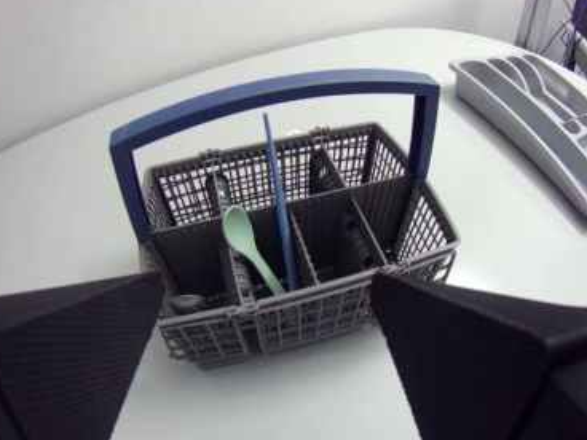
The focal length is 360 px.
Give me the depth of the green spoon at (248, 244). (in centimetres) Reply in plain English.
I'd say 25.9 cm.
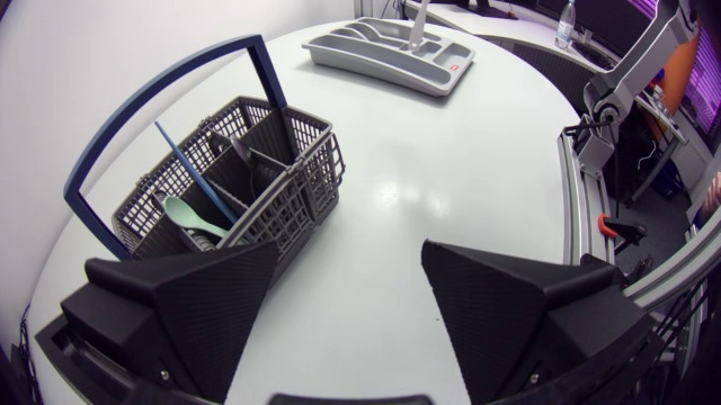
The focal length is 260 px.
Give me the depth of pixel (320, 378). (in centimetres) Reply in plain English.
I'd say 19.3 cm.
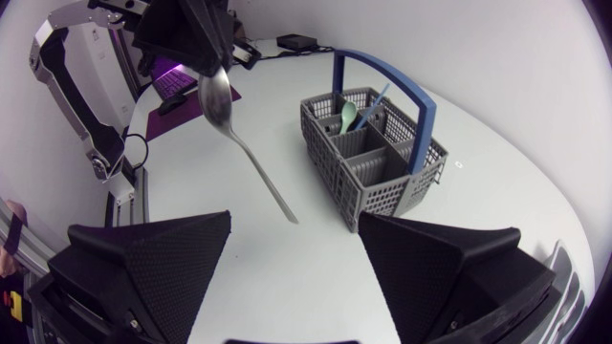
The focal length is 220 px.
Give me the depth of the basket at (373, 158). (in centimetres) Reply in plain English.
I'd say 28.2 cm.
